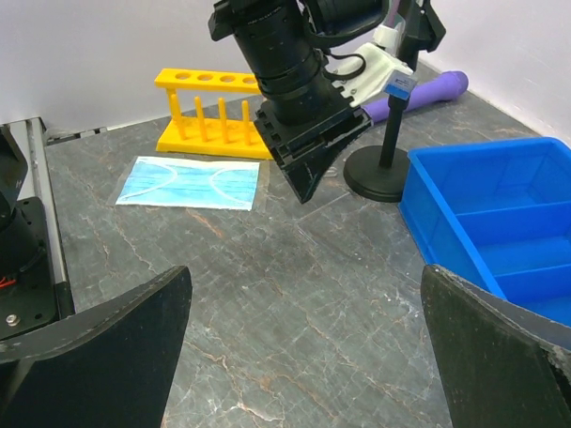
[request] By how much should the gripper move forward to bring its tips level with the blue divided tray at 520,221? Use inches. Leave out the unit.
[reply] 8.2
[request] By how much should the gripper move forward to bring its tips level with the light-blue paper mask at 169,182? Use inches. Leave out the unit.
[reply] 12.0
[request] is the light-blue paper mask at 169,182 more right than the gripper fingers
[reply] No.
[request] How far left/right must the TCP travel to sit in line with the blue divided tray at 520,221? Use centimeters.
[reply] right by 23.7
